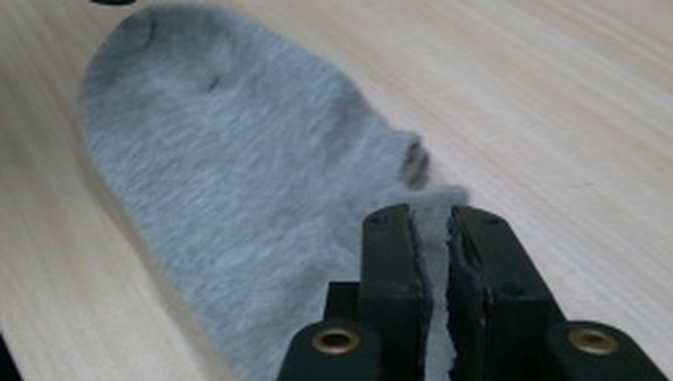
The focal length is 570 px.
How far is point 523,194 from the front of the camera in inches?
6.74

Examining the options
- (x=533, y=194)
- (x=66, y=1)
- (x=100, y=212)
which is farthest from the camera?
(x=66, y=1)

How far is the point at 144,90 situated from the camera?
0.202 m

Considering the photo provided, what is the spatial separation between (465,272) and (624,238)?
10.4 centimetres

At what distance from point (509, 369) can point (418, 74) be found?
0.503 feet

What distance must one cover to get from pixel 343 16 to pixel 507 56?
68mm

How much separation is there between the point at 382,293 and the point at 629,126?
144 mm

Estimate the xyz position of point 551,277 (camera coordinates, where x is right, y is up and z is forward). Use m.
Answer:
(0.061, -0.025, 0.154)

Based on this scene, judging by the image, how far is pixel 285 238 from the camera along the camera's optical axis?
0.167m

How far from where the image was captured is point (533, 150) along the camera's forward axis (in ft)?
0.590

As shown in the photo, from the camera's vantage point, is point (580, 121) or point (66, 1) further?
point (66, 1)

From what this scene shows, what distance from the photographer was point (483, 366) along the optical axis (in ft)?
0.224

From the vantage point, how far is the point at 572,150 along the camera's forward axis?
0.177m

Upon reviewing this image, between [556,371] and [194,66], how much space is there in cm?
17.1

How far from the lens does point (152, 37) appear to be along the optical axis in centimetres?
20.4

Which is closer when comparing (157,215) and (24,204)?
(157,215)

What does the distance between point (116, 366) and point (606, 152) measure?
0.161 meters

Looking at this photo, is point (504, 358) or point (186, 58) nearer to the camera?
point (504, 358)

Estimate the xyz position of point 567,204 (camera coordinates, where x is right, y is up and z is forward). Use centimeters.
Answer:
(7.0, -0.4, 16.7)

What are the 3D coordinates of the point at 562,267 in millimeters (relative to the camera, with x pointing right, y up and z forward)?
(64, -22, 156)

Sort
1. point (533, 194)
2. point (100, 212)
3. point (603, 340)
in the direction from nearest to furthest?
point (603, 340) < point (533, 194) < point (100, 212)

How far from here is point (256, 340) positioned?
0.487 ft

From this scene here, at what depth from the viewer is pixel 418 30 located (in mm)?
219
